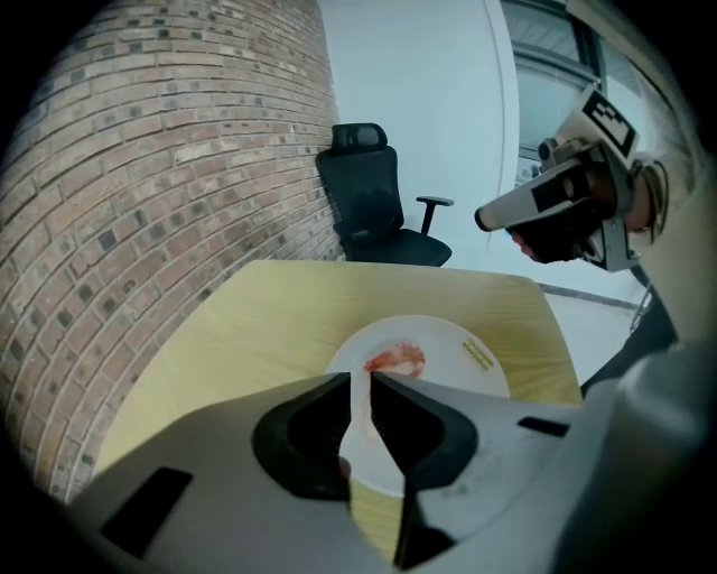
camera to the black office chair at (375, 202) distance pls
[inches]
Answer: 37.7 in
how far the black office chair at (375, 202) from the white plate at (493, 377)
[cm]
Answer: 103.8 cm
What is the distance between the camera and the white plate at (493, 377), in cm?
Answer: 10.9 cm
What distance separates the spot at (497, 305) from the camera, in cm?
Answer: 17.3 cm
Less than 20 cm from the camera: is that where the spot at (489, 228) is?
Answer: yes
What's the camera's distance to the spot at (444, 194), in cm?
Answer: 103.0 cm
